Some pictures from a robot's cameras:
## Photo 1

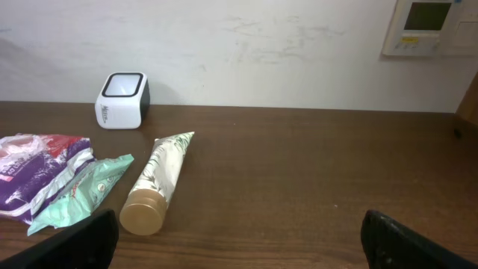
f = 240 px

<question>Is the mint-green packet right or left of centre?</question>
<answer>left</answer>
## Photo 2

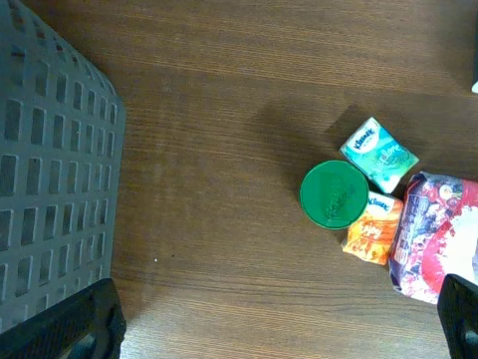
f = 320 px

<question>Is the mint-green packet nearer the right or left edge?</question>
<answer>right</answer>
